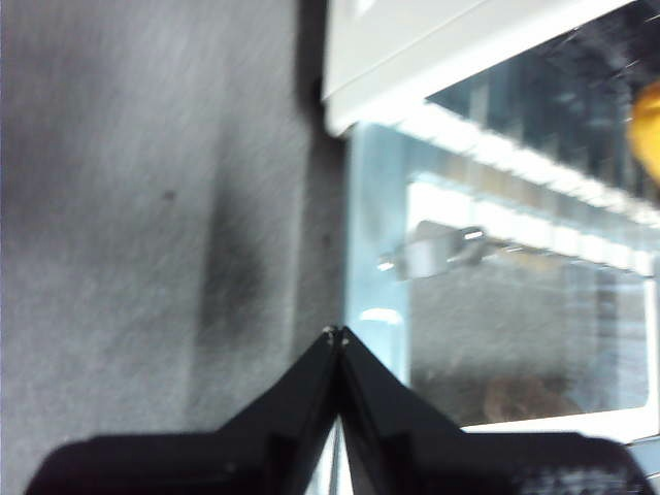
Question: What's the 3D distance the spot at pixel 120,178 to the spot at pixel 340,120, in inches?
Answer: approximately 3.4 inches

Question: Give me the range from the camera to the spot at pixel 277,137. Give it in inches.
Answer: approximately 8.4 inches

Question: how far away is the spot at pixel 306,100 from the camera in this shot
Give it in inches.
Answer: approximately 8.8 inches

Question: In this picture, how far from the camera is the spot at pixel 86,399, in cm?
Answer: approximately 16.0 centimeters

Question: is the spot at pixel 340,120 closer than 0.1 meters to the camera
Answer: no

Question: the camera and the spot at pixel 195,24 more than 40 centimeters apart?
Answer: no

